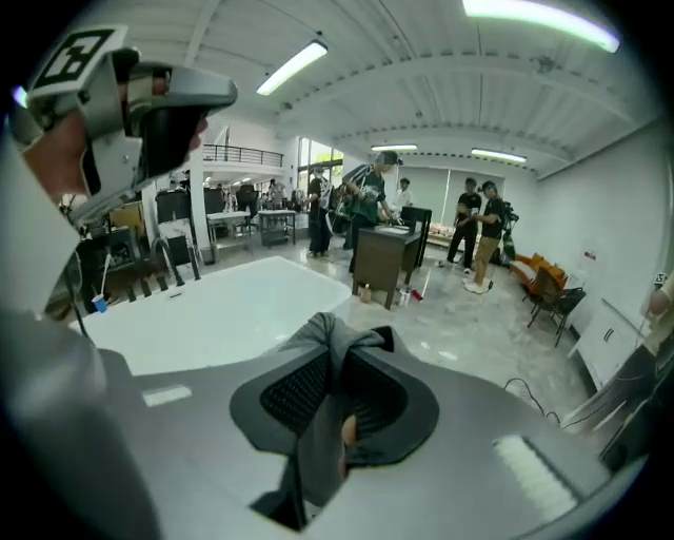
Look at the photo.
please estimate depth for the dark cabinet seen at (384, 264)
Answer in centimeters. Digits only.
145.3
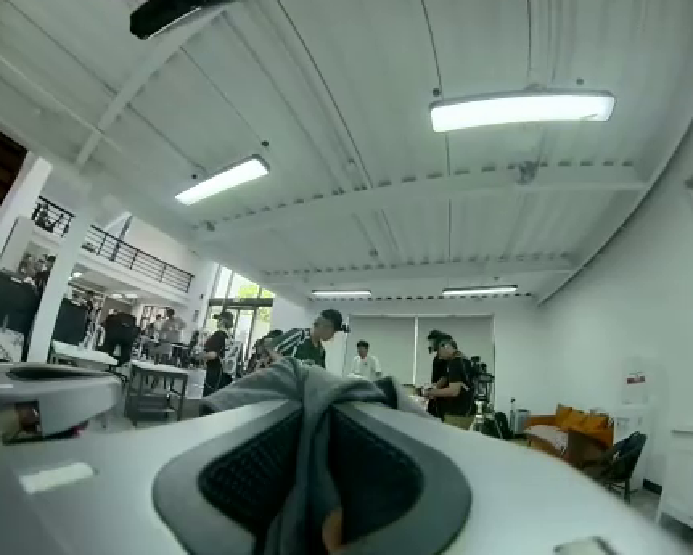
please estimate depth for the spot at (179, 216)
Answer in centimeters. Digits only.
291.5
